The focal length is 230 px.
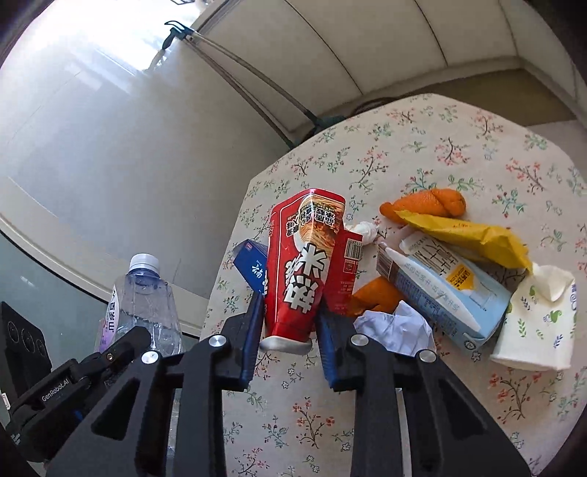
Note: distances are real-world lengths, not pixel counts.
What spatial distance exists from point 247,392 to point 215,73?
98.2cm

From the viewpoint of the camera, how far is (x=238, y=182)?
27.62 inches

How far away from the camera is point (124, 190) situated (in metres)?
0.42

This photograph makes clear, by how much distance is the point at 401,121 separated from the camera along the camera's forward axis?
28.3cm

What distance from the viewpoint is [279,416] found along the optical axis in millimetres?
203

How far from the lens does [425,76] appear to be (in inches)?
23.20

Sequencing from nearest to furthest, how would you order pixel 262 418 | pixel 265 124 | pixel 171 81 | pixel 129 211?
pixel 262 418, pixel 129 211, pixel 171 81, pixel 265 124

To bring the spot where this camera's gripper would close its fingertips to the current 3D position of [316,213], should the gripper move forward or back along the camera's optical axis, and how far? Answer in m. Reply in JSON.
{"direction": "back", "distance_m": 0.020}

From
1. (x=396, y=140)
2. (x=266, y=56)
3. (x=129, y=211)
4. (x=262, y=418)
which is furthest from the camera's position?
(x=266, y=56)

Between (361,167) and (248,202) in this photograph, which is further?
(248,202)

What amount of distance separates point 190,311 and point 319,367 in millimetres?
285

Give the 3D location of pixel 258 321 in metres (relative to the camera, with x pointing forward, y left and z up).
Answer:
(0.095, 0.013, -0.035)

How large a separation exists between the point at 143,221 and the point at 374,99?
93.6 centimetres

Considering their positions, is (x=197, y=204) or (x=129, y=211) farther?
(x=197, y=204)

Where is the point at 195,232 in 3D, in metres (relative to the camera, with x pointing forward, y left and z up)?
(0.563, 0.247, 0.028)

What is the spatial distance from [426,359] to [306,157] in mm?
383

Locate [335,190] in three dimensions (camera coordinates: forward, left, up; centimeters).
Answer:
(30.7, -6.6, 7.2)

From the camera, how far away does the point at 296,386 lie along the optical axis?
0.21m

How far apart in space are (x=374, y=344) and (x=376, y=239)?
185 millimetres

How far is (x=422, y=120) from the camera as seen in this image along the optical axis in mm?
258

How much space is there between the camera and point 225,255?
0.44 m

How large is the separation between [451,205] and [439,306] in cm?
10.5

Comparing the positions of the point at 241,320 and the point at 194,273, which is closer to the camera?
the point at 241,320

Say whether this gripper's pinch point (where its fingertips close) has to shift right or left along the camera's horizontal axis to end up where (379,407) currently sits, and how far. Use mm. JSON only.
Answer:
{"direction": "right", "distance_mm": 23}

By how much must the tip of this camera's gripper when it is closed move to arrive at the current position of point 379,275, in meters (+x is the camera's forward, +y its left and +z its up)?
(0.090, -0.092, 0.003)

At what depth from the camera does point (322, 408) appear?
181 mm

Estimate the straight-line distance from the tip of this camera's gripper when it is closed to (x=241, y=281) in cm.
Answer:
24.9
